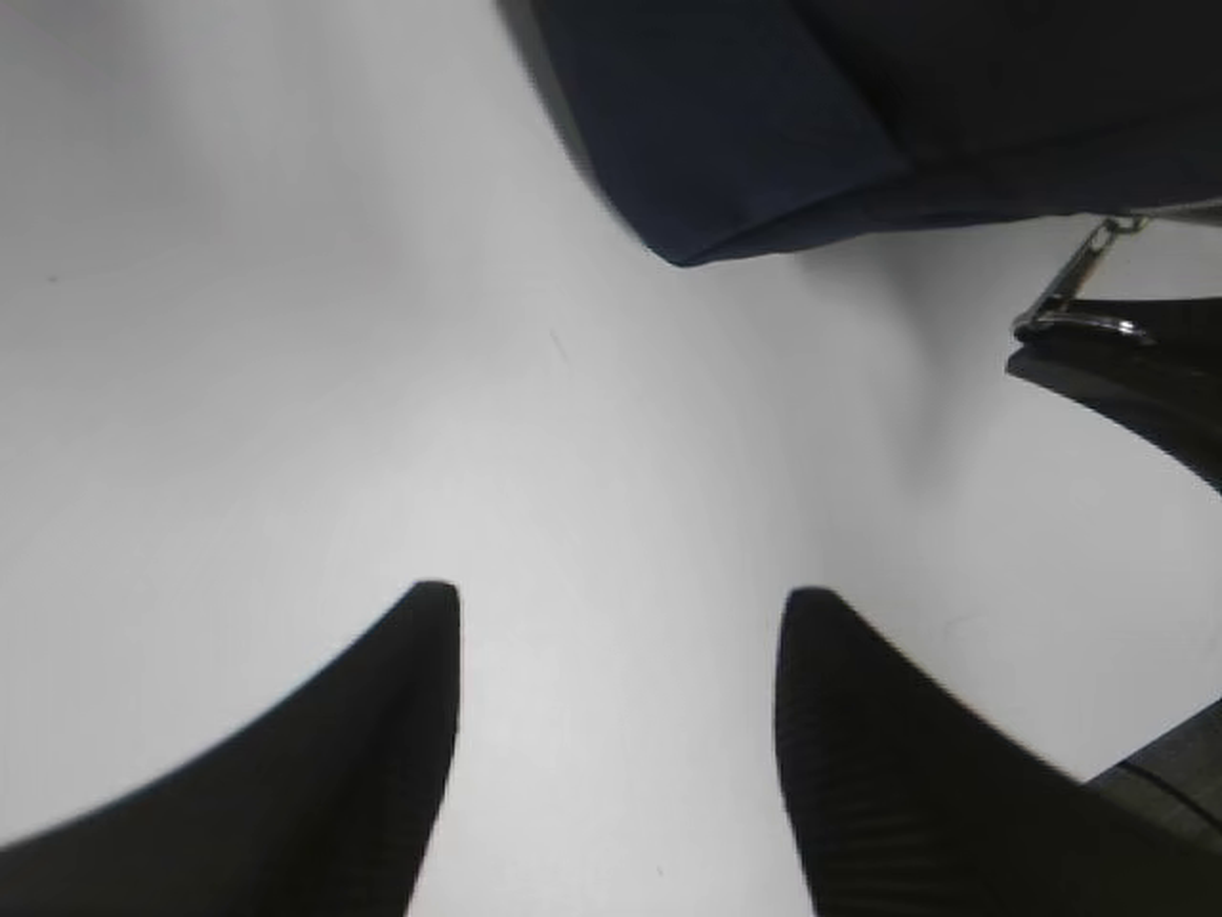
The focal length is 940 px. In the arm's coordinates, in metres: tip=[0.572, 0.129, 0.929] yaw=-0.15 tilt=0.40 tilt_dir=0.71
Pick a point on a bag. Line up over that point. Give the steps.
Bag: at (749, 128)
Where the gripper would land: (479, 500)
Offset right in the picture: about 0.049 m
Offset up in the picture: about 0.090 m
Picture right, in the arm's axes = (cos(yaw), sin(yaw)) = (cos(-0.15), sin(-0.15)) = (0.989, -0.149)
Picture up, in the arm's axes = (-sin(yaw), cos(yaw)) = (0.149, 0.989)
Move = offset right * picture right + offset up * picture up = 0.049 * (0.989, -0.149) + 0.090 * (0.149, 0.989) = (0.062, 0.082) m
Goal = tip + move = (0.572, 0.129) + (0.062, 0.082) = (0.634, 0.211) m
Distance to move = sqrt(0.062^2 + 0.082^2) = 0.103 m
Lined up already (within 0.02 m)? 0.103 >= 0.02, so no
